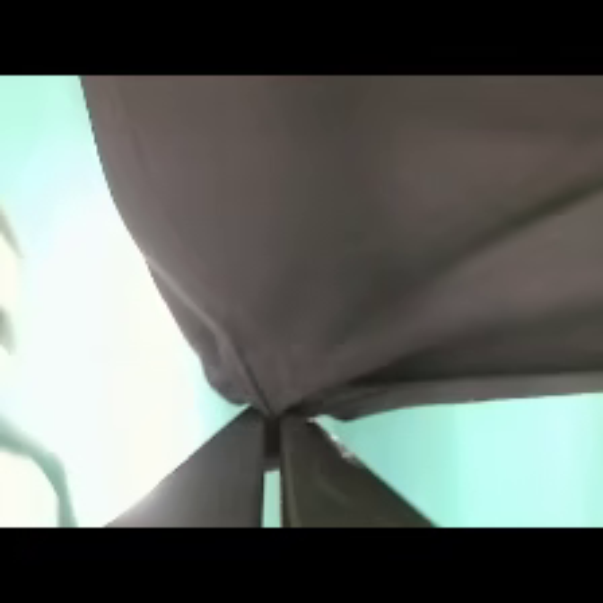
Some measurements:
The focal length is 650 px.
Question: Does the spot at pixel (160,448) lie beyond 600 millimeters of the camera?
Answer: No.

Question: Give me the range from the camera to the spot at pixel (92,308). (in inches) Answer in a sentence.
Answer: In camera coordinates, the spot at pixel (92,308) has a depth of 15.4 inches.

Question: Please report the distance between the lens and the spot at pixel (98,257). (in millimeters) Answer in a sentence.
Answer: From the viewpoint of this photo, the spot at pixel (98,257) is 391 millimeters away.

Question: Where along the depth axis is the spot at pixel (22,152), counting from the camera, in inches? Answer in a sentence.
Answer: The range from the camera to the spot at pixel (22,152) is 15.0 inches.

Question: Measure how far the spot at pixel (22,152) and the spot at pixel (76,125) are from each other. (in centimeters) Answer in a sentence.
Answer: The actual distance between the spot at pixel (22,152) and the spot at pixel (76,125) is close to 3.5 centimeters.

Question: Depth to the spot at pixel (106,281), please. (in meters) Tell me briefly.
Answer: The spot at pixel (106,281) sits 0.392 meters from the camera.

